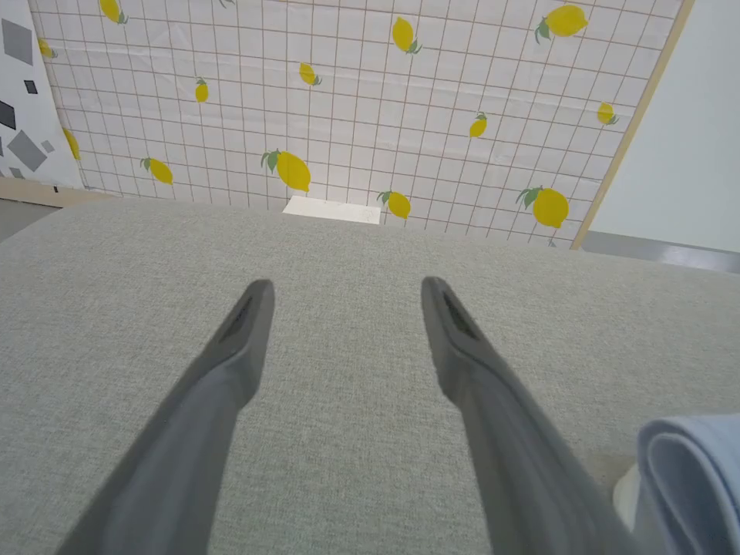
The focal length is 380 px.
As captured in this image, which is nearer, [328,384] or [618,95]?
[328,384]

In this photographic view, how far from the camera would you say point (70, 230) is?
1.047 feet

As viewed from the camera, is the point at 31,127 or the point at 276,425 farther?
the point at 31,127

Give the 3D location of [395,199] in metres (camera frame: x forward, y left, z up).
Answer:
(0.892, -0.059, 0.187)

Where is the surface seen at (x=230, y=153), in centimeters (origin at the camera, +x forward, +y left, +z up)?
(84.7, 32.9, 29.6)

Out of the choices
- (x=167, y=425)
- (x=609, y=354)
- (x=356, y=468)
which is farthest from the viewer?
(x=609, y=354)

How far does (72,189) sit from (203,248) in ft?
3.131

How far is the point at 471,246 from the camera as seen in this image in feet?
1.222

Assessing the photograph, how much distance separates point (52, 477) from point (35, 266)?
198mm

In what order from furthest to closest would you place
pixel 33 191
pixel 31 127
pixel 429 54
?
pixel 33 191, pixel 31 127, pixel 429 54

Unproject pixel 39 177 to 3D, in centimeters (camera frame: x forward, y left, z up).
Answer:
(92.7, 91.7, 27.7)

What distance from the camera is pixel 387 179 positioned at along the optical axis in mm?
864

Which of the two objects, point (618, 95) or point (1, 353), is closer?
point (1, 353)

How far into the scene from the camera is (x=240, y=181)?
89.0 centimetres

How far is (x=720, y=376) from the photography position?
0.261 meters

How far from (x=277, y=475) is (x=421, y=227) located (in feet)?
2.613

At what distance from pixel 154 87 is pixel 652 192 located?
49.20 inches

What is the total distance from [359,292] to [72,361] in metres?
0.188

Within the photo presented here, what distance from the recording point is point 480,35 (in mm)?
688

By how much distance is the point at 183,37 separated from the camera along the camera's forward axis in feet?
2.307

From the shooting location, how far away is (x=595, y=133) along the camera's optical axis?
2.558ft

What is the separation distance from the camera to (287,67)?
28.78 inches

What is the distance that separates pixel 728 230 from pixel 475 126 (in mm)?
829
